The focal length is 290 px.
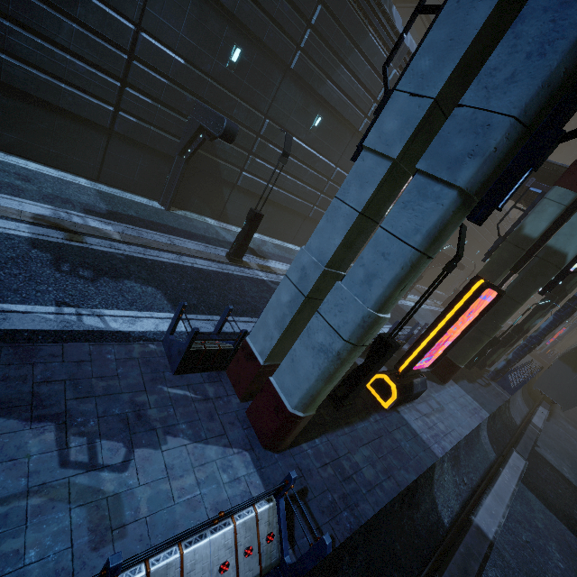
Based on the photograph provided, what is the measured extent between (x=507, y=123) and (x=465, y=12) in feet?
6.17

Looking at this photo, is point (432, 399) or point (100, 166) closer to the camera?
point (432, 399)

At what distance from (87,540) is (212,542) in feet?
5.02

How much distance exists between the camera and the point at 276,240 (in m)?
19.7

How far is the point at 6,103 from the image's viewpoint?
32.3ft

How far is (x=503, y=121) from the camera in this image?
137 inches

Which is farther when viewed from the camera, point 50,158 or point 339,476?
point 50,158

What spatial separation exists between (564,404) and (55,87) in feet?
111

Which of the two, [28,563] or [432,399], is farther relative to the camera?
[432,399]

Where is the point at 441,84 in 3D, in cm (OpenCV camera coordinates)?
(215, -287, 405)

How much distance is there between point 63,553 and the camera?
3.35 meters

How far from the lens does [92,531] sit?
362 cm

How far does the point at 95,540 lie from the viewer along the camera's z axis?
3.56 m

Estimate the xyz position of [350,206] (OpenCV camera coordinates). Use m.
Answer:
(1.06, -1.41, 4.97)

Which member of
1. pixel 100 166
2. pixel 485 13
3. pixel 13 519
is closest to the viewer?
pixel 13 519

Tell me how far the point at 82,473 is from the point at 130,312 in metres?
3.79

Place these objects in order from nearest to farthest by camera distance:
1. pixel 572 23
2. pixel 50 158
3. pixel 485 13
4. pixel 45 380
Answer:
pixel 572 23
pixel 485 13
pixel 45 380
pixel 50 158

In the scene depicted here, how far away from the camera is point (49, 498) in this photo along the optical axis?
3.67 metres

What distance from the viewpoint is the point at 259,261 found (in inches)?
574

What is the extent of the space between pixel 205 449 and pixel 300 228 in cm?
1708

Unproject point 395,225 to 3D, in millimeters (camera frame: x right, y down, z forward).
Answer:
(1610, -944, 4348)

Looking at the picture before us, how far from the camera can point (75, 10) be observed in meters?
9.27

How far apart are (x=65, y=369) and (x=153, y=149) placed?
36.0 feet
